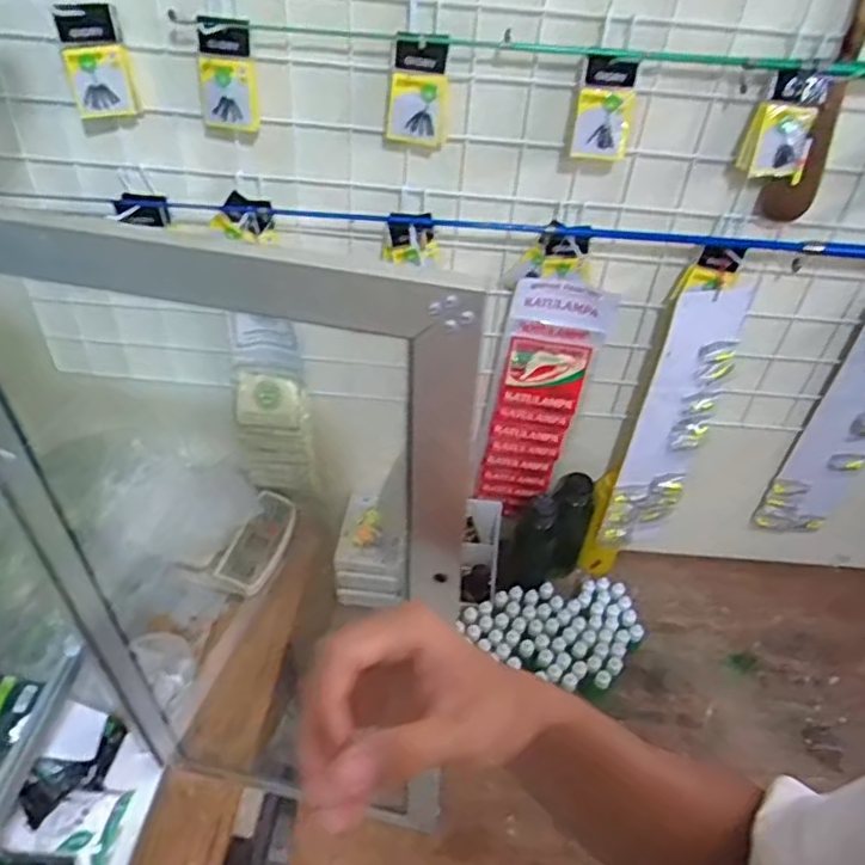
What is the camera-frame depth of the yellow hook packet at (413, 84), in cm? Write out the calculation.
Opposite edges: (425, 38), (413, 145)
Real span across the line of sight: about 10.2 cm
Span in the image = sqrt((425 - 413)^2 + (145 - 38)^2) = 108 px
Focal length: about 710 px
Depth = focal length * real span / span in the image = 710 * 10.2 / 108 = 67.1 cm
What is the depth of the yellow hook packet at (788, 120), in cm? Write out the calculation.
Opposite edges: (799, 70), (764, 178)
Real span across the line of sight: about 10.8 cm
Span in the image = sqrt((799 - 764)^2 + (178 - 70)^2) = 114 px
Depth = focal length * real span / span in the image = 710 * 10.8 / 114 = 67.3 cm
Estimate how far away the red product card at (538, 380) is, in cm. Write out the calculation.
Opposite edges: (573, 279), (489, 500)
Real span across the line of sight: about 30.6 cm
Span in the image = sqrt((573 - 489)^2 + (500 - 279)^2) = 236 px
Depth = focal length * real span / span in the image = 710 * 30.6 / 236 = 92.1 cm
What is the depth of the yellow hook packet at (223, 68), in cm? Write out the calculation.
Opposite edges: (222, 18), (233, 132)
Real span across the line of sight: about 10.9 cm
Span in the image = sqrt((233 - 222)^2 + (132 - 18)^2) = 115 px
Depth = focal length * real span / span in the image = 710 * 10.9 / 115 = 67.3 cm
